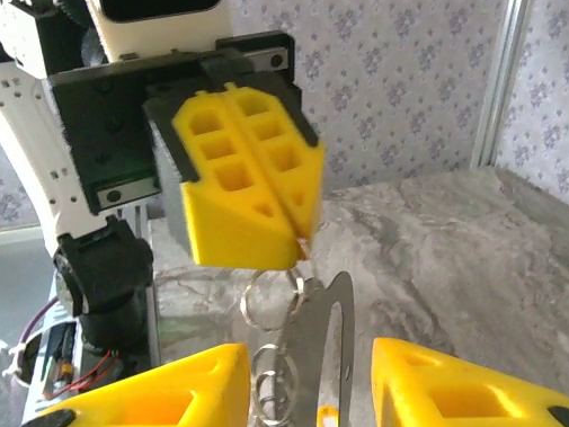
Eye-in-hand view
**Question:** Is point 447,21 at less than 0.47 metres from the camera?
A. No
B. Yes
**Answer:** A

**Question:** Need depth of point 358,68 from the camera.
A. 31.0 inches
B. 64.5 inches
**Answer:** A

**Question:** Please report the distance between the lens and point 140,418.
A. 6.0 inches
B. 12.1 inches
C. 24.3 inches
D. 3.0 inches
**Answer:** D

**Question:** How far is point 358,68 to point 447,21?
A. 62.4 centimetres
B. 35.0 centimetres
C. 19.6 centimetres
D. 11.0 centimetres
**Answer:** C

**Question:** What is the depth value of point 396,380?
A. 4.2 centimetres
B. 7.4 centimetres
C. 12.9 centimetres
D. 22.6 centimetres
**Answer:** B

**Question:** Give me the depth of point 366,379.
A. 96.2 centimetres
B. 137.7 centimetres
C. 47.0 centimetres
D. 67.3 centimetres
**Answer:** C

